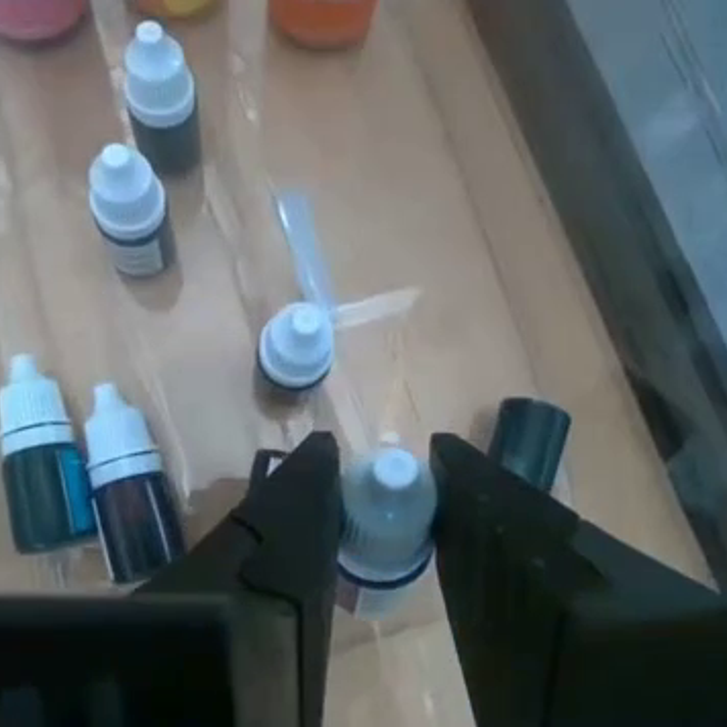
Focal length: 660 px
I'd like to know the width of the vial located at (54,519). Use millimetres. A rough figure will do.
16 mm
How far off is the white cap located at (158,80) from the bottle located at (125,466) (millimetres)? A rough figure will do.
86 mm
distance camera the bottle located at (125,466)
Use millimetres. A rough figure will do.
150 mm
